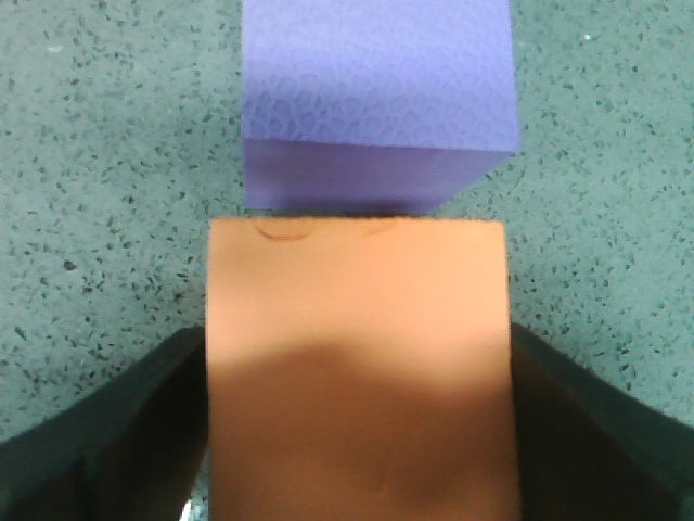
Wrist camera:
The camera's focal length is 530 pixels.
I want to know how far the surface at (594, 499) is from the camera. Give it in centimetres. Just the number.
7.6
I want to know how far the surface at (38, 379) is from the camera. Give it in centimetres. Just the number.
14.6
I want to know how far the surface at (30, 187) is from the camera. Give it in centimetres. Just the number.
15.5
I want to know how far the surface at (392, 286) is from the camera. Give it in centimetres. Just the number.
9.8
